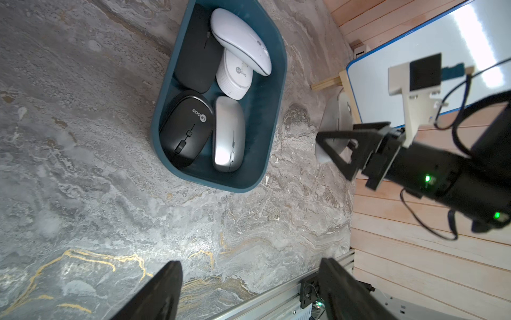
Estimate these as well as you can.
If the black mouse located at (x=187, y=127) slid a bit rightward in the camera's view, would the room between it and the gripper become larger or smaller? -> Smaller.
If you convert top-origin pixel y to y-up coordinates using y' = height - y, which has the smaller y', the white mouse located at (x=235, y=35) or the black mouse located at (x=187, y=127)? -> The black mouse.
